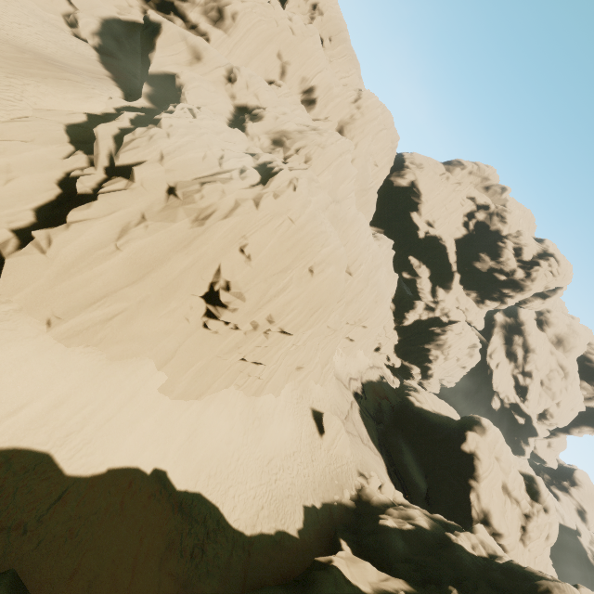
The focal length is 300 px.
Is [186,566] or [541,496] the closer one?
[186,566]

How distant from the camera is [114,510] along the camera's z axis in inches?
404

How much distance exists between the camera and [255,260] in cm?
1461

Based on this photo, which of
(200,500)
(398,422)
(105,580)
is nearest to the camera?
(105,580)

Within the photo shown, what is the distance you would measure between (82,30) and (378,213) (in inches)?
1946

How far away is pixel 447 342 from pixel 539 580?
4244cm

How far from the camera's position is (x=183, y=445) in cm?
1372

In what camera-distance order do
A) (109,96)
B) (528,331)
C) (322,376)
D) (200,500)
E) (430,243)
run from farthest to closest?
(528,331) → (430,243) → (322,376) → (109,96) → (200,500)

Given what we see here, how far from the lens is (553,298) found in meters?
59.3

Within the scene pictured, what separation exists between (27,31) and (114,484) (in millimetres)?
29393

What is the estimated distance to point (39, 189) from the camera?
485 inches

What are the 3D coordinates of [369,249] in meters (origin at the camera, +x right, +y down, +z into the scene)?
(8.76, -5.75, 35.72)

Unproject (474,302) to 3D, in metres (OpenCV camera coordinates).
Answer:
(34.43, 0.99, 57.53)

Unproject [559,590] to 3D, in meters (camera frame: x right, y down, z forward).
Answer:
(13.41, 15.03, 15.20)

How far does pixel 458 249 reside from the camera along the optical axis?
58.7m

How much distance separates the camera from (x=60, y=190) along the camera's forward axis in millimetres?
12820

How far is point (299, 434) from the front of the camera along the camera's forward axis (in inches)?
927

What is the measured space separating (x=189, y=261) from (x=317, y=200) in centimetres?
968

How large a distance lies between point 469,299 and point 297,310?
53.0 metres

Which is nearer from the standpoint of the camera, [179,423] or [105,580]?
[105,580]

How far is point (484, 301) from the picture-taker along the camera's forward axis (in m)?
57.2

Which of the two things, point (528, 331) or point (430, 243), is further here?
point (528, 331)

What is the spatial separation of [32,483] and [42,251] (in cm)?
718
